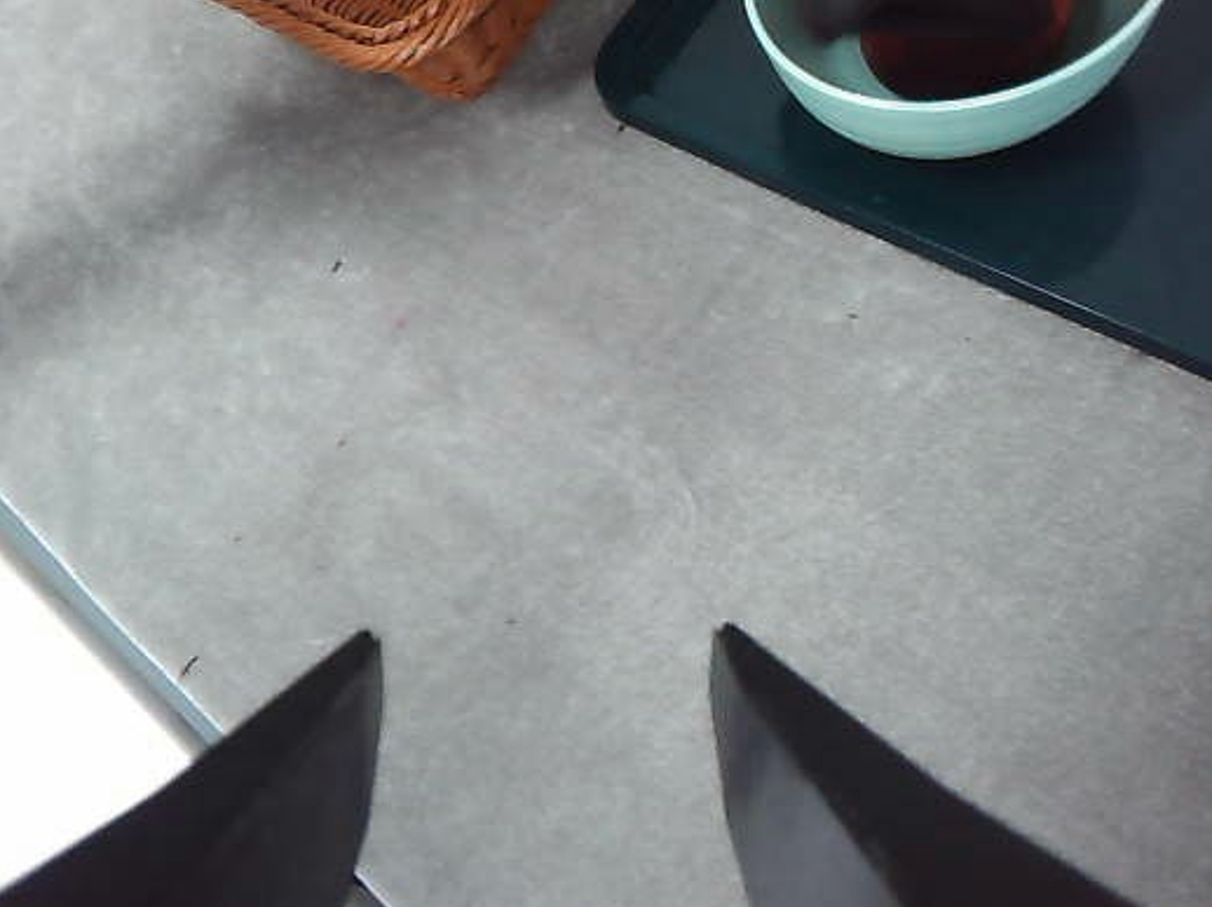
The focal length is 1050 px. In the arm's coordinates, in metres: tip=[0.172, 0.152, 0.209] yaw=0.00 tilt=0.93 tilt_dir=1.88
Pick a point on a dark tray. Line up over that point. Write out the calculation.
Dark tray: at (1124, 223)
Where the gripper would land: (807, 849)
Offset right in the picture ≈ 0.112 m
Offset up in the picture ≈ 0.168 m
Picture right, in the arm's axes = (cos(yaw), sin(yaw)) = (cos(0.00), sin(0.00)) = (1.000, 0.000)
Picture up, in the arm's axes = (-sin(yaw), cos(yaw)) = (0.000, 1.000)
Move = offset right × picture right + offset up × picture up = 0.112 × (1.000, 0.000) + 0.168 × (0.000, 1.000) = (0.112, 0.168) m
New position = tip + move = (0.172, 0.152) + (0.112, 0.168) = (0.284, 0.320) m
Length of the move = √(0.112² + 0.168²) = 0.202 m
Lined up before moving (within 0.02 m)? 0.202 ≥ 0.02, so no
